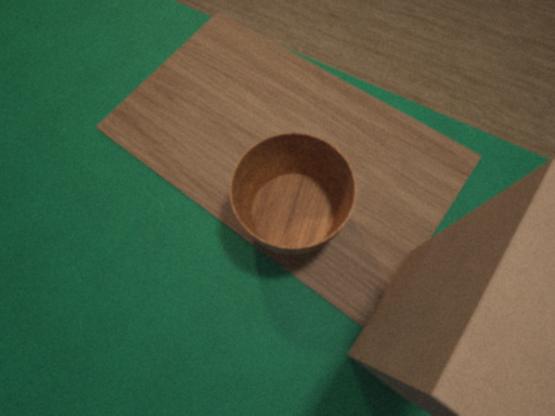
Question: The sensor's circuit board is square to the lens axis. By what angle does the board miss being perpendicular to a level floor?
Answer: 70°

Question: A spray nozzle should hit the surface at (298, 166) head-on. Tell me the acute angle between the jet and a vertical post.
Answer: 72°

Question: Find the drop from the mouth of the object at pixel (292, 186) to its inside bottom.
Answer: 7 centimeters

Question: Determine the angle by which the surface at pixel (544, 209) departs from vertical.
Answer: 90°

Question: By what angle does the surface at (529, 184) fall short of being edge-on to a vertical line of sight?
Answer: 0°

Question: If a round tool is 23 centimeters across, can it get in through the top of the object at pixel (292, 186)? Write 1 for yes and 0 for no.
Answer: 0

